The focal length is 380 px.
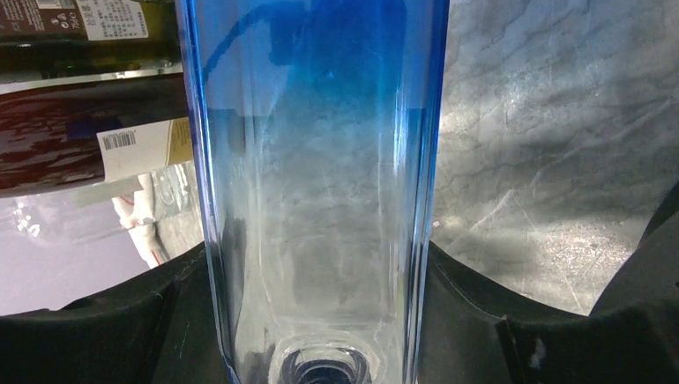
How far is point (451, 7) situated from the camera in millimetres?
158

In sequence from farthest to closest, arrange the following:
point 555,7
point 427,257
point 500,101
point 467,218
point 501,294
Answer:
point 467,218 → point 500,101 → point 555,7 → point 427,257 → point 501,294

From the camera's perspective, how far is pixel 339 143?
9.9cm

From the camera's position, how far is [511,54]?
0.480ft

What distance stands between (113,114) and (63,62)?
0.258 feet

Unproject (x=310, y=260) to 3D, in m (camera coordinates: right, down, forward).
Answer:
(-0.008, 0.019, 0.105)

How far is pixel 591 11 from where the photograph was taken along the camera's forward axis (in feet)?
0.41

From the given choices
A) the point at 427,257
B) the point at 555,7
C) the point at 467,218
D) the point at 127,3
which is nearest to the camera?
the point at 427,257

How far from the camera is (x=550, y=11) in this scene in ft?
0.43

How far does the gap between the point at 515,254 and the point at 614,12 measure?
10.0 centimetres

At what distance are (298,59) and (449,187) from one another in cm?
11.7

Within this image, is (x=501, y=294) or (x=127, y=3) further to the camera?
(x=127, y=3)

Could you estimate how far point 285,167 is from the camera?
9.9 cm

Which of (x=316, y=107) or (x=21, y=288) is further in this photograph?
(x=21, y=288)

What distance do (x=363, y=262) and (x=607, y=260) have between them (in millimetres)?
101

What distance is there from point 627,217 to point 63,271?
82.7 centimetres

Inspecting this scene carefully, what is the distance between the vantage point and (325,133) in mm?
98

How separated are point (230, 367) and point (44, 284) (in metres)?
0.75

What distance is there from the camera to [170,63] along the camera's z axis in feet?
1.18

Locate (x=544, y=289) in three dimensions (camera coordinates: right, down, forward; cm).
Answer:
(8.8, 4.2, 16.5)

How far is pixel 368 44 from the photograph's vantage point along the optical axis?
0.09 m

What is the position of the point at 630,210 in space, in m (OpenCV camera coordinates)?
(0.101, 0.007, 0.133)

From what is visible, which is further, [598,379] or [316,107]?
[316,107]
